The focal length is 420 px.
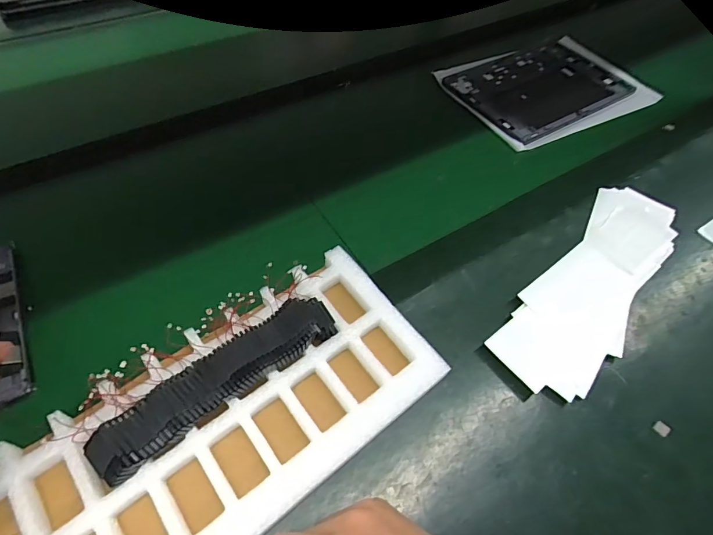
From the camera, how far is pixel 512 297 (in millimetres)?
404

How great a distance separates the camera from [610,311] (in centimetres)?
41.2

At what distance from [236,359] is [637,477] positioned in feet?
1.054

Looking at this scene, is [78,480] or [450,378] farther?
[450,378]

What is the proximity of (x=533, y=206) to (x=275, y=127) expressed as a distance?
34.9cm

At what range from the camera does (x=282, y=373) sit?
1.074 feet

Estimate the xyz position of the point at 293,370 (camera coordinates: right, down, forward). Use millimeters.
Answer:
(-50, 81, 330)

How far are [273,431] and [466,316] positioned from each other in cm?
19.6

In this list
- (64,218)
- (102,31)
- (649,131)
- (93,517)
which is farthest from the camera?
(102,31)

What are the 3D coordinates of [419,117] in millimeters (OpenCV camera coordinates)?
(85, -202, 573)

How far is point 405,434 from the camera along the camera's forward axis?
334 mm

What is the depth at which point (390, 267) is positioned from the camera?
0.423m

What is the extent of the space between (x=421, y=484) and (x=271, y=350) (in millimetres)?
150

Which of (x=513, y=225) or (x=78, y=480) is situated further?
(x=513, y=225)

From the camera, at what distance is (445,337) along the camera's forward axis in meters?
0.380

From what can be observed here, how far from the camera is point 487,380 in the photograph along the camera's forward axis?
1.194ft

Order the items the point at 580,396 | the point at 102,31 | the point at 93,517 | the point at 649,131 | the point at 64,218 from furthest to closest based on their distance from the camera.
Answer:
the point at 102,31 > the point at 649,131 > the point at 64,218 > the point at 580,396 > the point at 93,517

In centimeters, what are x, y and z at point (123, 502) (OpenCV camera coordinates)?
(-15.3, 15.4, 27.2)

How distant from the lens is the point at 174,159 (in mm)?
546

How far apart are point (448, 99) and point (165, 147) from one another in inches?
15.26

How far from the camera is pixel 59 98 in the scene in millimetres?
623

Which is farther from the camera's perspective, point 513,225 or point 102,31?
point 102,31

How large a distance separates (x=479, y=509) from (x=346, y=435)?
0.112 m
